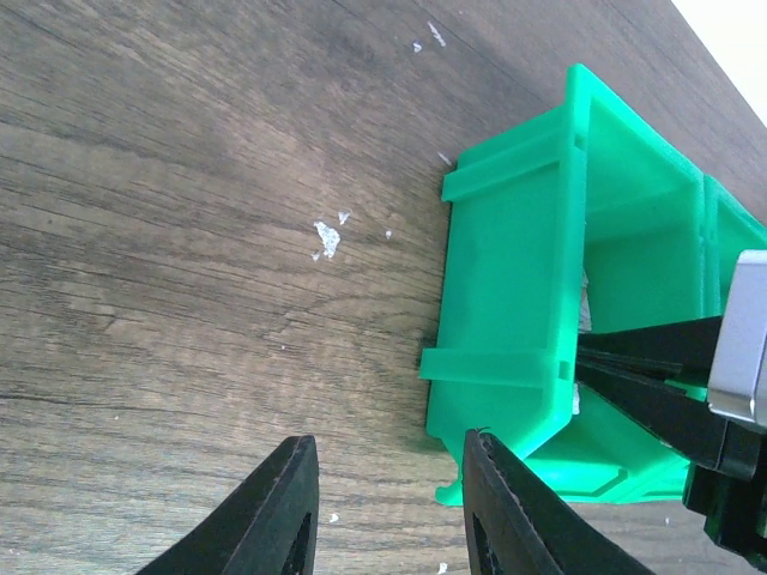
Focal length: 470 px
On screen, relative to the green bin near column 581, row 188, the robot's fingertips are lower.
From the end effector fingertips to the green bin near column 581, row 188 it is 5.3 inches.
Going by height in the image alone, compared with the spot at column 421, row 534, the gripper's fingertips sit higher.
